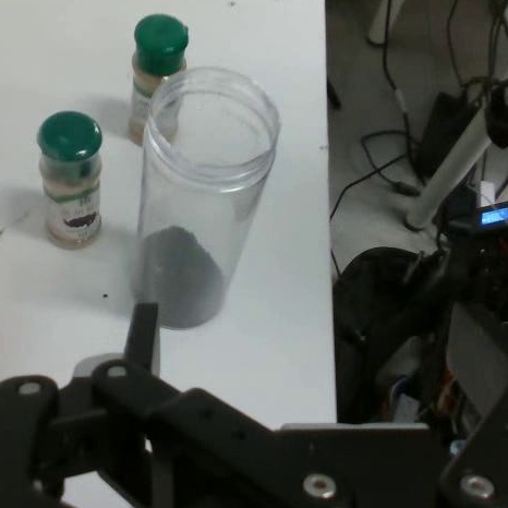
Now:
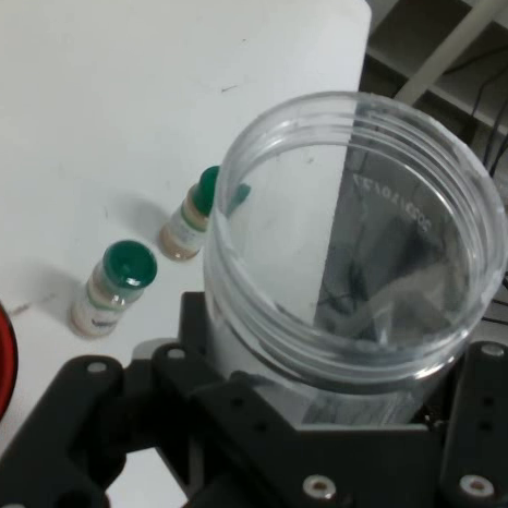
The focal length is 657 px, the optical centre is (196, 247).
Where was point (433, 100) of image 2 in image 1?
out of view
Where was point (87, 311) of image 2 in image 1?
[55, 212]
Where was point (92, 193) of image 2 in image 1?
[46, 105]
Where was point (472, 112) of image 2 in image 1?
out of view
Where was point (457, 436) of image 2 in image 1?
on the gripper
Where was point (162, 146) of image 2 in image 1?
[114, 39]
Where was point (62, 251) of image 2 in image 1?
[27, 169]
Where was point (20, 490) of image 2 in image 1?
on the gripper
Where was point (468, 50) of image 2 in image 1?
out of view
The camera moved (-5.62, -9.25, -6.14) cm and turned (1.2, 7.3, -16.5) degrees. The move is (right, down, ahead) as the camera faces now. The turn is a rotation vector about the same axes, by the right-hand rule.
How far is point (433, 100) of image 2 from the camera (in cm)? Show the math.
In image 1: out of view, so can't triangulate
Depth ≈ 164.6 cm
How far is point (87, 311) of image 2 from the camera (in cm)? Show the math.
In image 1: (55, 212)
Lens distortion: small
Corrected for the turn = (55, 212) rotated by (-1.2, -7.3, 16.5) degrees = (-19, 172)
Parallax in y = 172 − 311 = -139 px
Pixels from centre = 172 − 247 = -75 px
Depth = (focal length × move down − pixels from centre × move ahead) / parallax = (657 × (-9.25) − (-75) × (-6.14)) / (-139) = (-6077.25 − 460.5) / (-139) = -6537.75 / (-139) = 47.0 cm
